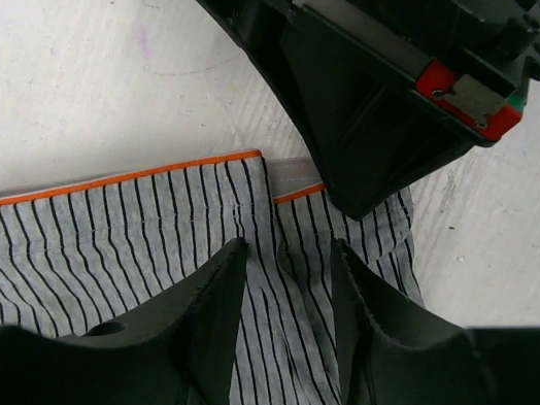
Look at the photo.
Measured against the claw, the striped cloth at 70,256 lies left.
